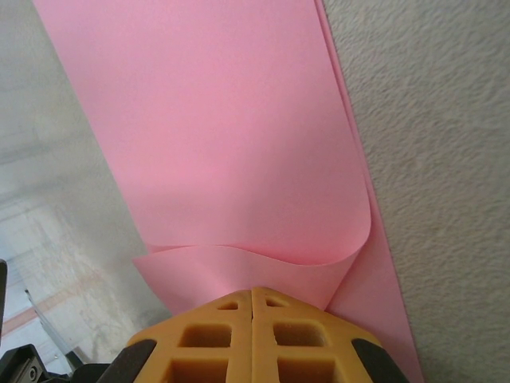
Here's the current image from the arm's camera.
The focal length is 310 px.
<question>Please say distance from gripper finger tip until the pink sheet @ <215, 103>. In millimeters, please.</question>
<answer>59</answer>
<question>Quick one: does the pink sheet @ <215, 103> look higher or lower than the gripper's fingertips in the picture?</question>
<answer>higher</answer>
